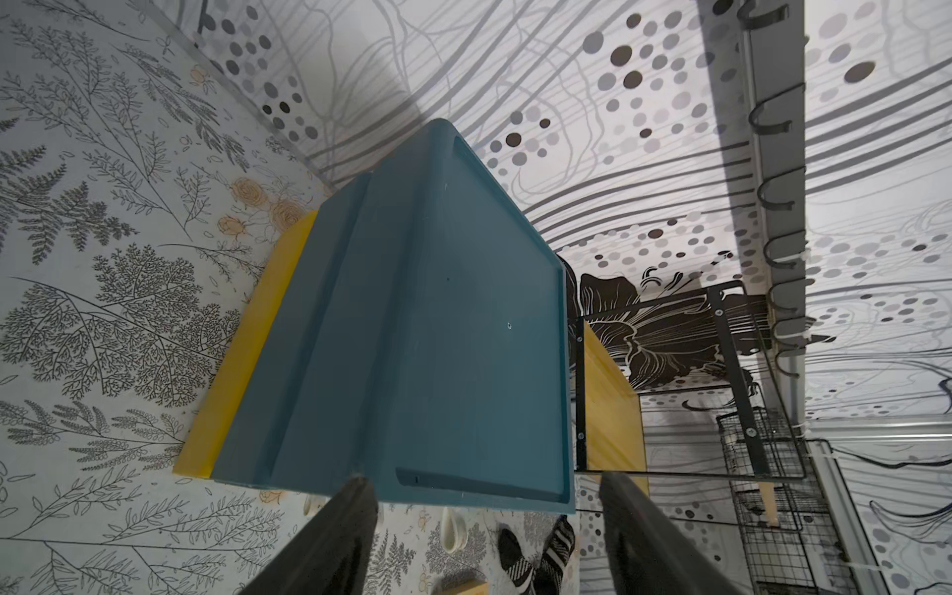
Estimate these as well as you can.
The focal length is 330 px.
<question>Under 400 mm from my fingertips to the yellow strip at (219, 407)? Return JSON.</question>
<answer>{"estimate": true}</answer>
